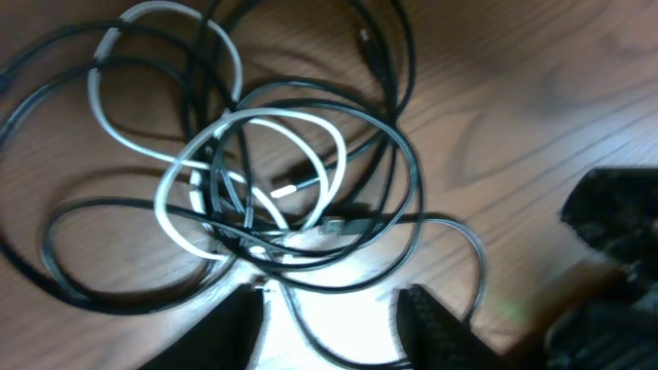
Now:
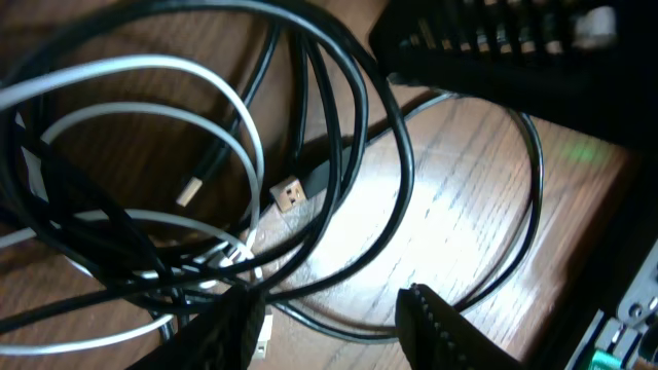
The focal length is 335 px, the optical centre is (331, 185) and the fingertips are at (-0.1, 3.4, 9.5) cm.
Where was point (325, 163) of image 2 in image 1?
[365, 219]
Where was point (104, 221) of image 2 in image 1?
[239, 183]
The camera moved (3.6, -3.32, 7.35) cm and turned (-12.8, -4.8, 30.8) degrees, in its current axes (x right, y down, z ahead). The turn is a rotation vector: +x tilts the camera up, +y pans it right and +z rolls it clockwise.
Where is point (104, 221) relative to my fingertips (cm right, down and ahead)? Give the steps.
Same point in image 1: (239, 183)
Lens distortion: small
Corrected for the turn = (239, 183) rotated by (12.8, 4.8, -30.8) degrees = (259, 152)
Parallax in x = 259 − 104 = 155 px
Pixels from centre = 259 − 331 = -72 px
Depth = (focal length × move right − pixels from centre × move ahead) / parallax = (335 × 3.6 − (-72) × 7.35) / 155 = (1206 − (-529.2)) / 155 = 1735.2 / 155 = 11.2 cm
Right of the camera = (x − centre x) × depth / focal length = (104 − 331) × 11.2 / 335 = -7.6 cm
Down from the camera = (y − centre y) × depth / focal length = (221 − 185) × 11.2 / 335 = 1.2 cm
Offset = (right, down, depth) − fingertips = (-7.6, 1.2, 11.2) − (-0.1, 3.4, 9.5) = (-7.5, -2.2, 1.7) cm
Between the fingers? no
